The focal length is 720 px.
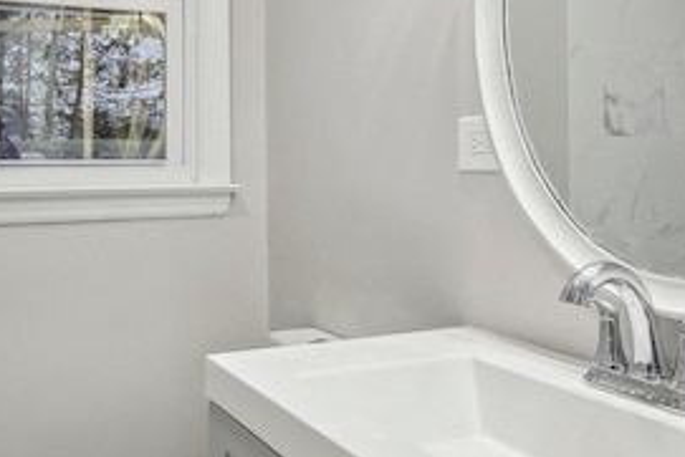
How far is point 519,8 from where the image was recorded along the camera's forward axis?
1.21m

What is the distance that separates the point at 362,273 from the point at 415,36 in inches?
20.9

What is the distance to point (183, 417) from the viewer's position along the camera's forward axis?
1943 mm

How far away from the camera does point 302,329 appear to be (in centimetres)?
189

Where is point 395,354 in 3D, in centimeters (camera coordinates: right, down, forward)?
(7, 19, 111)

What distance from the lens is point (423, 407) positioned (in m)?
1.09

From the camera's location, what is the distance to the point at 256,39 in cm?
200

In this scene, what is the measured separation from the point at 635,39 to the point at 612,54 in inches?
1.6

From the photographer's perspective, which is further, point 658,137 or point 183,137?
point 183,137

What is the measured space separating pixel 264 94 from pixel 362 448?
1.42m

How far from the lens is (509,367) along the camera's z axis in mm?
1084

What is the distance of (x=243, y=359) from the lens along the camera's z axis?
3.41 ft

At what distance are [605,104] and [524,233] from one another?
236mm

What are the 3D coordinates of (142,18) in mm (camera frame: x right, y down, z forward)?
(-546, -570, 1879)

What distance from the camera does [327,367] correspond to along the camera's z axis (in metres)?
1.04

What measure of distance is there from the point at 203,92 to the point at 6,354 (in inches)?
33.4

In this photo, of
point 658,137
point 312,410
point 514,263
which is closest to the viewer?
point 312,410

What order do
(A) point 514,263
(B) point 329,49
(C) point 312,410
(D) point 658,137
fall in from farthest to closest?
1. (B) point 329,49
2. (A) point 514,263
3. (D) point 658,137
4. (C) point 312,410

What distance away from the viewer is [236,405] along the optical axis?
0.97 meters

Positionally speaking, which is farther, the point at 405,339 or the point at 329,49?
the point at 329,49

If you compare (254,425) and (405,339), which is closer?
(254,425)

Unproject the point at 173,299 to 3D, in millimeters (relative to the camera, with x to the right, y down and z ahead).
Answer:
(-463, 189, 1910)

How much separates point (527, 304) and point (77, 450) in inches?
47.7
